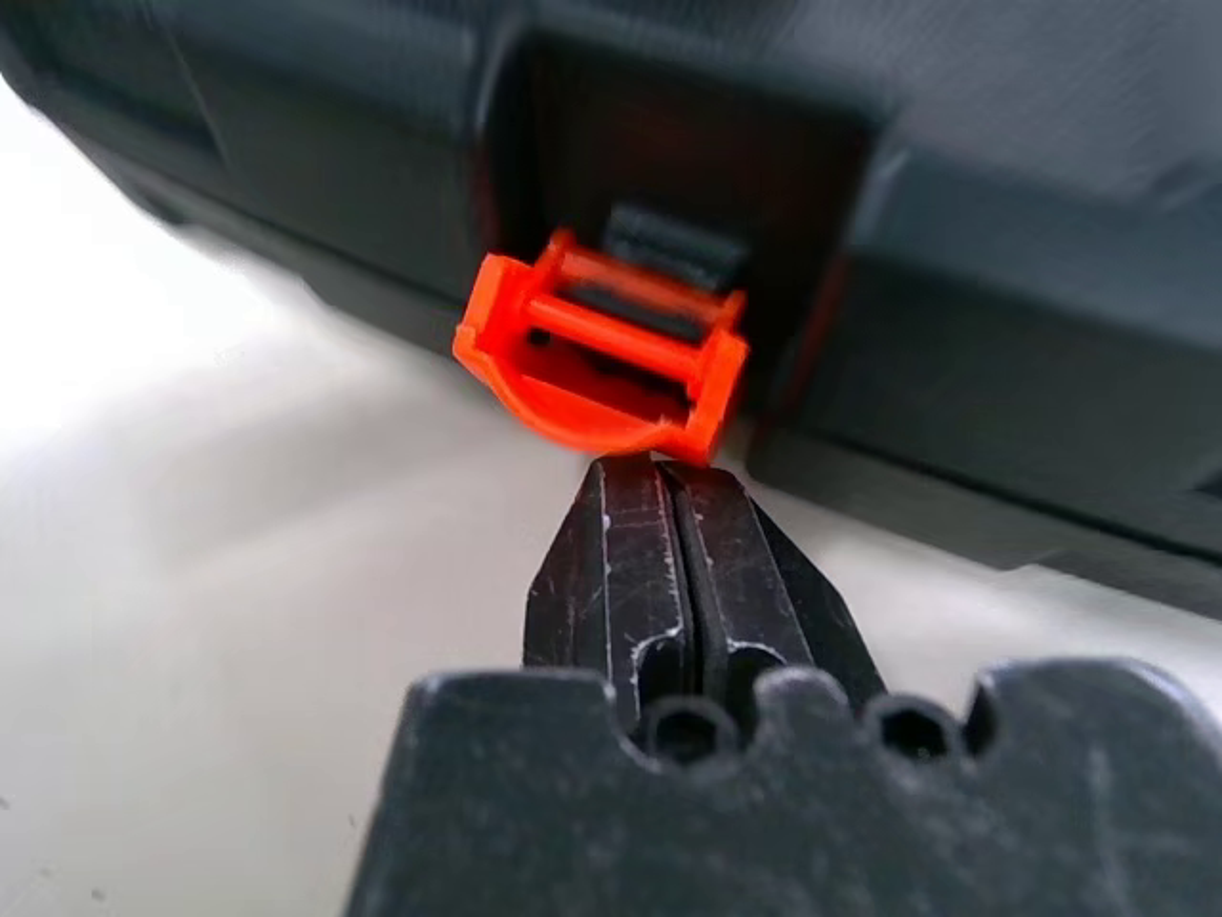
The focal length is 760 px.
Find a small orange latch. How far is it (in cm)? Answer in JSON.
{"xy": [602, 352], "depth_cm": 8.3}
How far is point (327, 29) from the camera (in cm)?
6.8
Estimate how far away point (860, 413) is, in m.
0.08
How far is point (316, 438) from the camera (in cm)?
11.6
